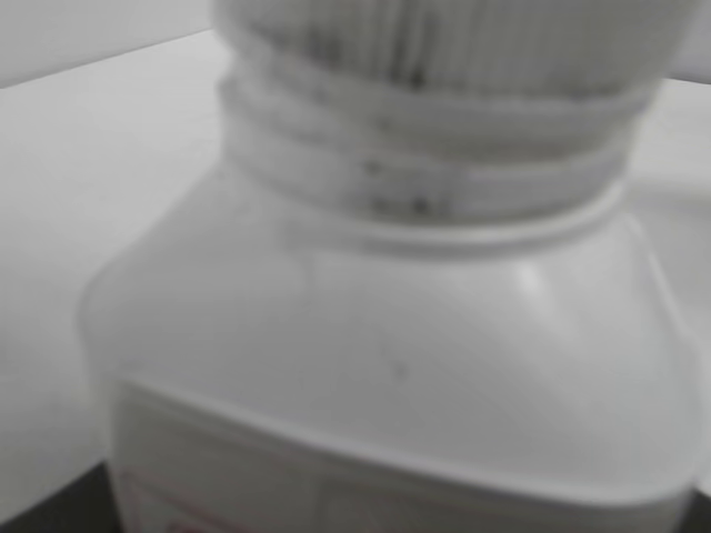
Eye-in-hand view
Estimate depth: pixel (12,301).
~183 millimetres.
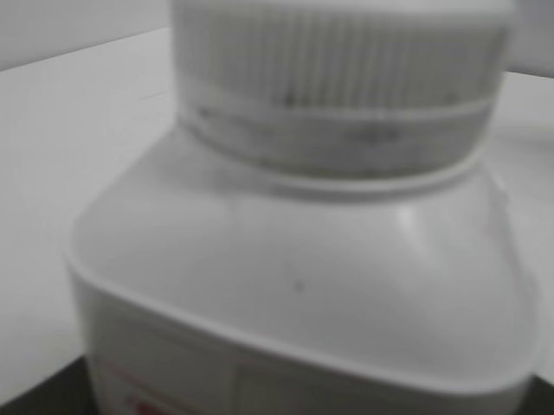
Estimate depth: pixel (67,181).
~234 millimetres.
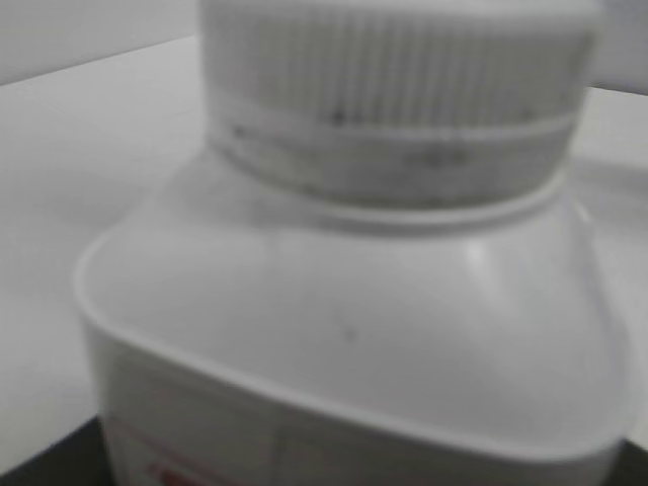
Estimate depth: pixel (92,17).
~473 millimetres.
